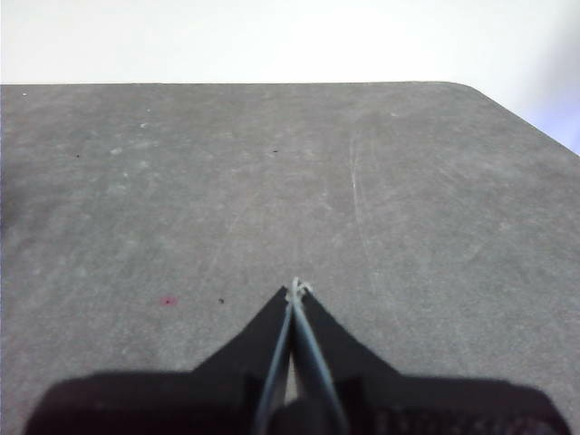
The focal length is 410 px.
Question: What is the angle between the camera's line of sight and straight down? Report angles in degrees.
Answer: 56

